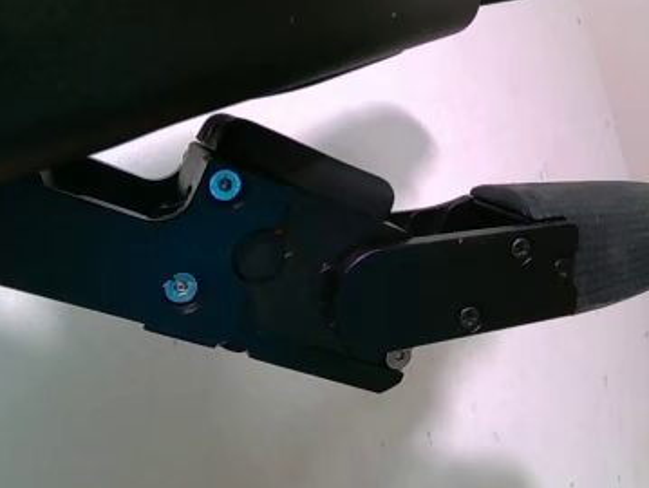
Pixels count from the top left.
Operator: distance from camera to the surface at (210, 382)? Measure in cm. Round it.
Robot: Roughly 21 cm from the viewpoint.
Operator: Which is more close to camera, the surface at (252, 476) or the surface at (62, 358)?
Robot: I'd say the surface at (62, 358).
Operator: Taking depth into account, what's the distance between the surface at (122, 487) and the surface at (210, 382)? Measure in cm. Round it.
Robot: approx 4 cm
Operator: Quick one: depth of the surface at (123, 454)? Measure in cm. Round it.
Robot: That's 19 cm.
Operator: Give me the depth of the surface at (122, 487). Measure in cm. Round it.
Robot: The camera is 19 cm from the surface at (122, 487).
